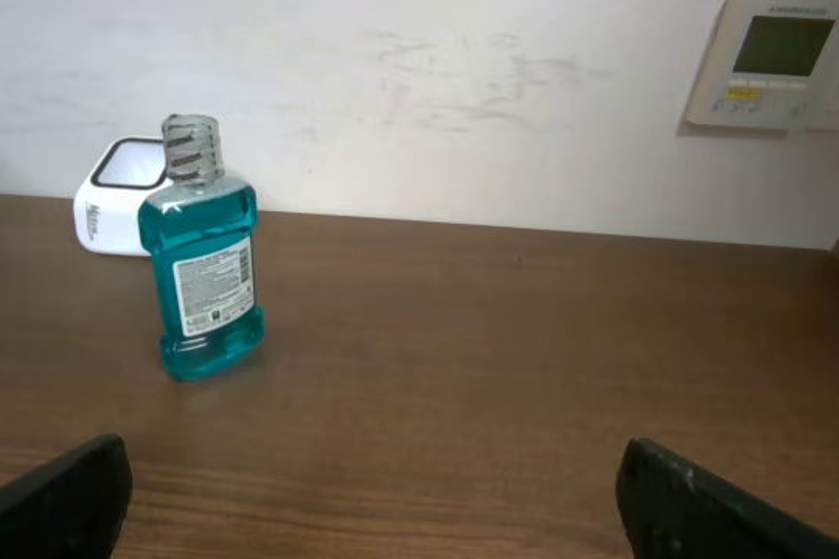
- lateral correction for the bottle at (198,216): Left
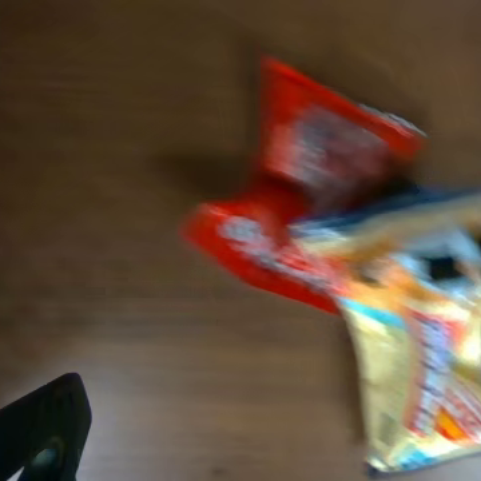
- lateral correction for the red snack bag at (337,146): Right
